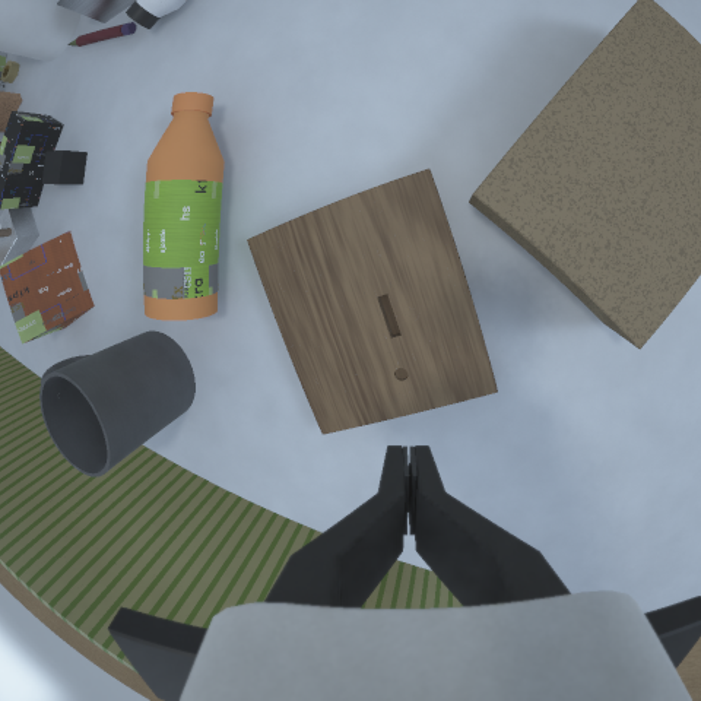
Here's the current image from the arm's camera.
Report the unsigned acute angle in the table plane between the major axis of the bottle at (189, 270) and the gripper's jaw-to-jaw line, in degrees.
approx. 84 deg
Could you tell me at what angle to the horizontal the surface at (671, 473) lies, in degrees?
approx. 0 deg
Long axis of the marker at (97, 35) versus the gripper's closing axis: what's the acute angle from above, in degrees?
approx. 12 deg
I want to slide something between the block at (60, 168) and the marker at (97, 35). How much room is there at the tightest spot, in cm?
approx. 11.5 cm
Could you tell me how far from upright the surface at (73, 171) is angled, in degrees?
approx. 0 deg
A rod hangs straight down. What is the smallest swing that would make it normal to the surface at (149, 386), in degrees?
approx. 90 deg
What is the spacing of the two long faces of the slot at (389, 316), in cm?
approx. 0.7 cm
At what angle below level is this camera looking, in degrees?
approx. 68 deg
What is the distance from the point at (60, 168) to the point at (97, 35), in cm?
approx. 13.8 cm
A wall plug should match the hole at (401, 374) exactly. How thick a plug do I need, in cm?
approx. 0.9 cm
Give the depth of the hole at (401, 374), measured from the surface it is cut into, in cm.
approx. 0.4 cm
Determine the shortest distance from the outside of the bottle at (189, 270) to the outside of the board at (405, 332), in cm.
approx. 2.2 cm
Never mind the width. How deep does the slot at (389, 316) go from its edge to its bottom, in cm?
approx. 0.9 cm
